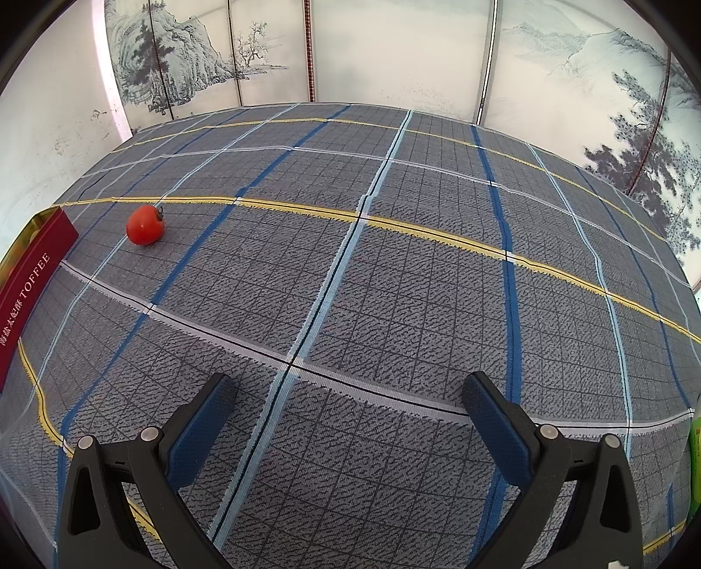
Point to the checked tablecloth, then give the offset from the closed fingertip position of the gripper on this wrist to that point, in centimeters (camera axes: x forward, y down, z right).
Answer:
(394,263), offset (2.6, -5.8, 2.6)

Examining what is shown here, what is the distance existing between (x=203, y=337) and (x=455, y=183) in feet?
0.757

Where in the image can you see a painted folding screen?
(394, 53)

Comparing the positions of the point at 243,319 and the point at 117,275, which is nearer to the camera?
the point at 243,319

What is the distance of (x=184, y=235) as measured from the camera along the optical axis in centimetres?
17.6

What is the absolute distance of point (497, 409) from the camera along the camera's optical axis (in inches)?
3.08

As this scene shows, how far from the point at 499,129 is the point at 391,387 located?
770mm

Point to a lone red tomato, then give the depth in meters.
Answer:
[146, 226], 0.157 meters

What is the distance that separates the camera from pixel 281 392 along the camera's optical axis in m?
0.111

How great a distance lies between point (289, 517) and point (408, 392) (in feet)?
0.245

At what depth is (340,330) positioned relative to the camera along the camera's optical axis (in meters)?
0.130

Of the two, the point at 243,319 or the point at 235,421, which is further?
the point at 243,319

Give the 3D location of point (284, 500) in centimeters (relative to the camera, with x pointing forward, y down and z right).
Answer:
(8.4, 8.0, -2.6)

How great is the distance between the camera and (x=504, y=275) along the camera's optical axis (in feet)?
0.494

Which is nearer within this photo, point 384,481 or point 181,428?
point 181,428

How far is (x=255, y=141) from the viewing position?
0.283 metres

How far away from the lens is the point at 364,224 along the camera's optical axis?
0.176m

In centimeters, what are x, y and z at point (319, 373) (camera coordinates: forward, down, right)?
(11.7, 3.3, -1.3)

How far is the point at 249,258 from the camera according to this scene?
15.9cm

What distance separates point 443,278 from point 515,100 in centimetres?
69.9
